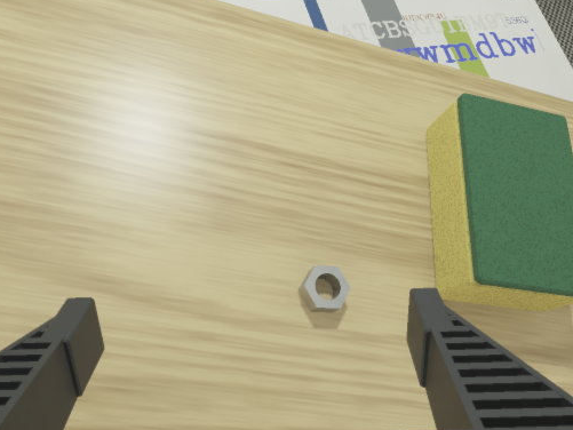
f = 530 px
Prompt: Let me know the depth of the nut @ (334,281). Give it in mm. Roughly is fine. Don't use digits.
Response: two hundred forty-six millimetres

Prompt: Along the camera's depth axis, how much farther is the spot at pixel (339,125) than the spot at pixel (423,422) in mm? Roughly is fine. Don't use digits.
Response: forty-five millimetres

Prompt: Give me the range from the camera to the sponge @ (507,207). Give it in mm. Roughly is fine. Don't use digits.
Response: two hundred forty-seven millimetres

Prompt: What's the camera depth reading for the spot at pixel (451,271) in mm? Roughly is fine. Don't use digits.
Response: two hundred fifty-three millimetres

Prompt: Estimate how far from the lens the spot at pixel (28,404) is. Give it in mm. Roughly is fine. Don't use digits.
Response: one hundred nineteen millimetres

